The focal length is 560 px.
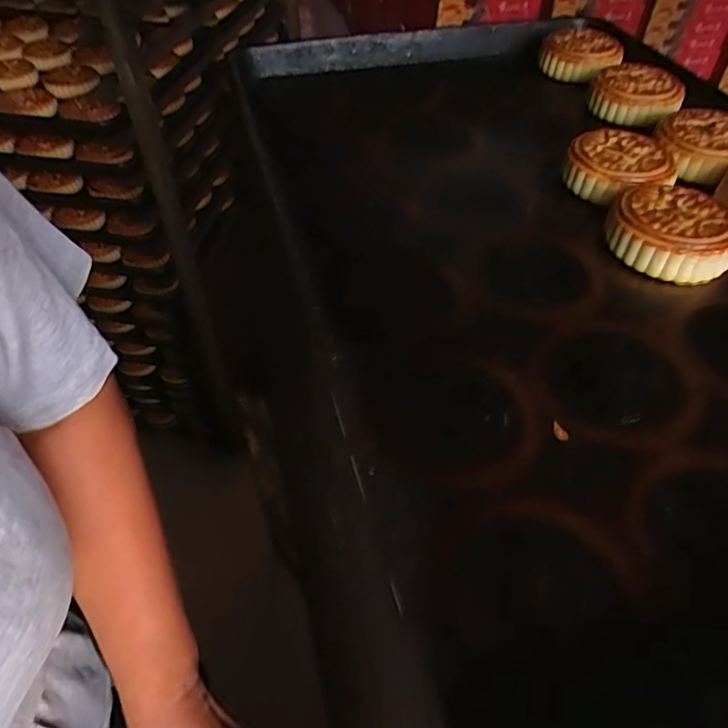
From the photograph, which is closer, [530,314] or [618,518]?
[618,518]

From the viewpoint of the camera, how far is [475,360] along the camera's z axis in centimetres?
31.0

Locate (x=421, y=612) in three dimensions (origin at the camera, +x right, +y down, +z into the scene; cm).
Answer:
(3.0, 12.8, 29.0)

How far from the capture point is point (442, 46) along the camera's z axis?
575 millimetres

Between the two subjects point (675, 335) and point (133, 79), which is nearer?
point (675, 335)

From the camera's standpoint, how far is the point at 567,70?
54.4 cm

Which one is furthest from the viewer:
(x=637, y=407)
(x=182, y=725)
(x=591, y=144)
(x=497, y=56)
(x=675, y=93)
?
(x=497, y=56)

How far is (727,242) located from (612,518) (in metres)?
0.20

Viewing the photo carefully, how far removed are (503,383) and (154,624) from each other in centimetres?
24.8

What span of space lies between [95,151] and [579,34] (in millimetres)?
663

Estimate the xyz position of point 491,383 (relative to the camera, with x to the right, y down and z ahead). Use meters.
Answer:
(0.067, 0.010, 0.296)

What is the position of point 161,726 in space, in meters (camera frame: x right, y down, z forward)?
(-0.115, 0.206, 0.320)

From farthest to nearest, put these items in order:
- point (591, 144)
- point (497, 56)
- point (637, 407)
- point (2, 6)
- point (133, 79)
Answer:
point (2, 6)
point (133, 79)
point (497, 56)
point (591, 144)
point (637, 407)

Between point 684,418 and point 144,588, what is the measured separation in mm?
316

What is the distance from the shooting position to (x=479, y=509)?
0.25 meters

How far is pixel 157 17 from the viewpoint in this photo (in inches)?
43.43

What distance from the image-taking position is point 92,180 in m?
0.90

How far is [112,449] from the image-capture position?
1.114ft

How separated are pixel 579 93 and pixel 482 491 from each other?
46.0cm

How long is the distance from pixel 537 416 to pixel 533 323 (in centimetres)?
7.6

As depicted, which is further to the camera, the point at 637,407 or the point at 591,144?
the point at 591,144

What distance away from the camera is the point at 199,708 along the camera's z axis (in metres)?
0.34

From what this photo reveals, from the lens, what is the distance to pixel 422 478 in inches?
10.33
